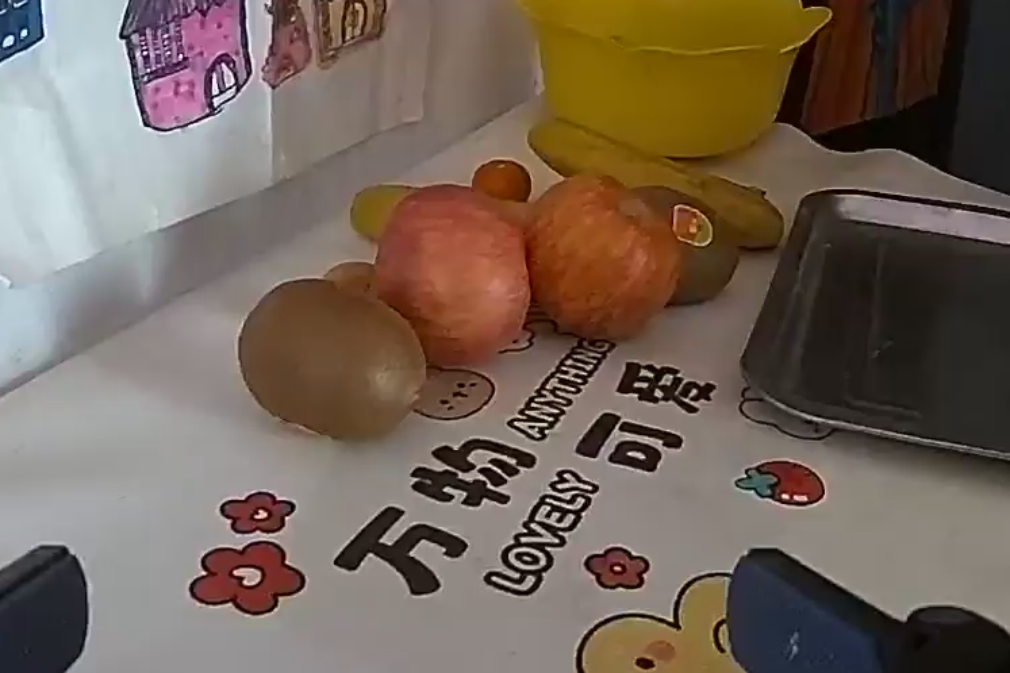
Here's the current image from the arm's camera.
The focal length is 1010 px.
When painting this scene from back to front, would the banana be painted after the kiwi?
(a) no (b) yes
a

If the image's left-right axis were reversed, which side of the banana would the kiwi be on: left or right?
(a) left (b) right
b

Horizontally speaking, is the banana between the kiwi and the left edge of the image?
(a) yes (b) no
b

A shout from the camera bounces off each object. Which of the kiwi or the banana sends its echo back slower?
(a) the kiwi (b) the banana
b

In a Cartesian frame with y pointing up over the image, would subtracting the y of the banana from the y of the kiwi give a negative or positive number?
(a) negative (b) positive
a

